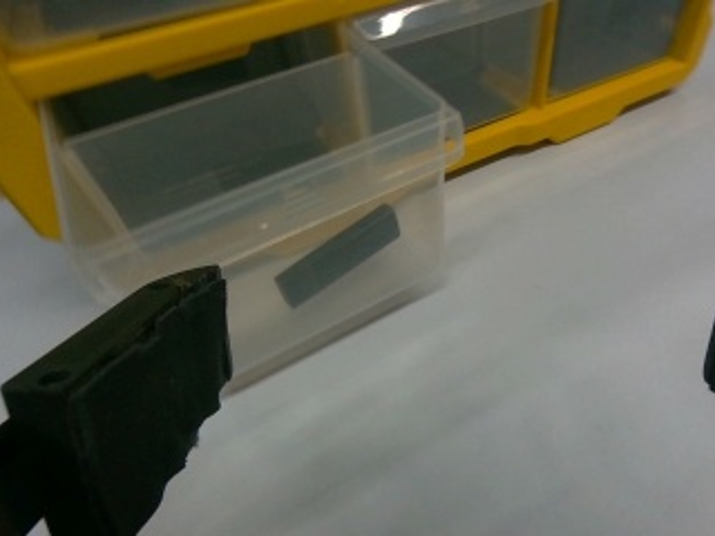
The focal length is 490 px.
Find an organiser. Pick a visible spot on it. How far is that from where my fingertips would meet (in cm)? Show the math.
Where the fingertips would meet: at (463, 300), depth ~ 11.4 cm
Organiser: at (273, 213), depth ~ 14.5 cm
Ahead = object depth - fingertip depth = 14.5 - 11.4 = 3.1 cm
Right of the fingertips ~ -5.4 cm
Down from the fingertips ~ -2.4 cm
Distance = sqrt(ahead**2 + right**2 + down**2) = sqrt(3.1**2 + (-5.4)**2 + (-2.4)**2) = 6.7 cm
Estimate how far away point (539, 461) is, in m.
0.18
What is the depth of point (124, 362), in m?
0.06
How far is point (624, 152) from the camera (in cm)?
30.7
